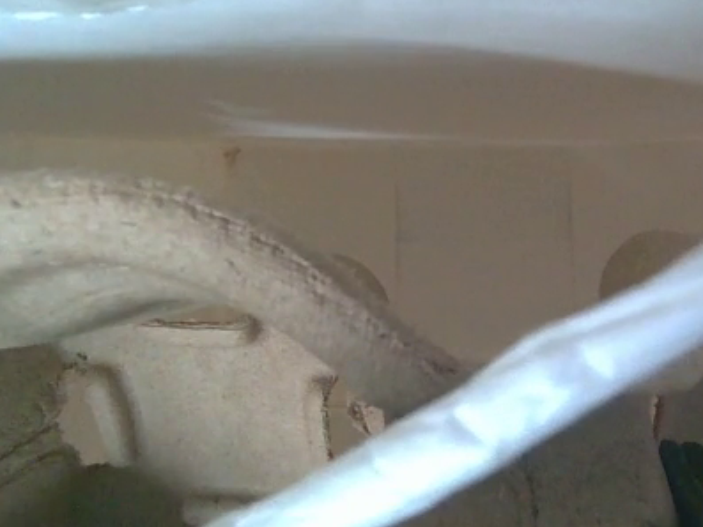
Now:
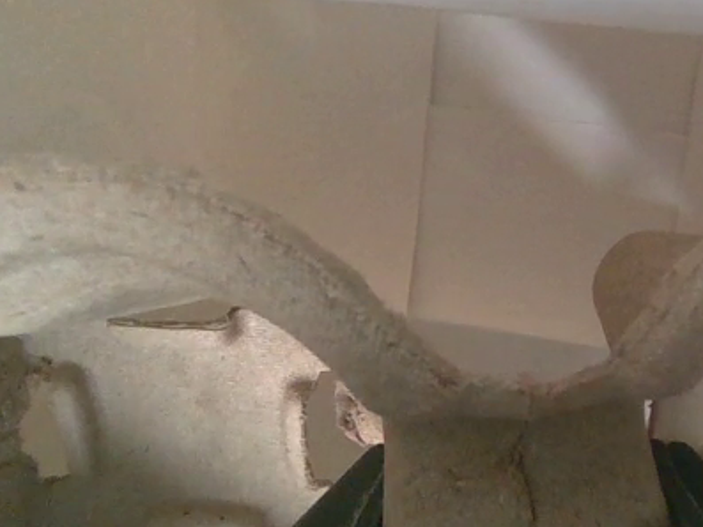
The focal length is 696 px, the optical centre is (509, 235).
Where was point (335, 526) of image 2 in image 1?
on the gripper
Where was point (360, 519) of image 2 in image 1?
on the gripper
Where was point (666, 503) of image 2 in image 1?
on the gripper
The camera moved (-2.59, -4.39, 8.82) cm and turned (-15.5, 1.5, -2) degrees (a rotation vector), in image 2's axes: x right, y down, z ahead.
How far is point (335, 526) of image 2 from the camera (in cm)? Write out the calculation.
Match in image 1: it moves with the camera, so can't triangulate
Depth by eye ≈ 7.0 cm
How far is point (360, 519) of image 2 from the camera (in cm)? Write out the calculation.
Match in image 1: it moves with the camera, so can't triangulate
Depth by eye ≈ 7.2 cm
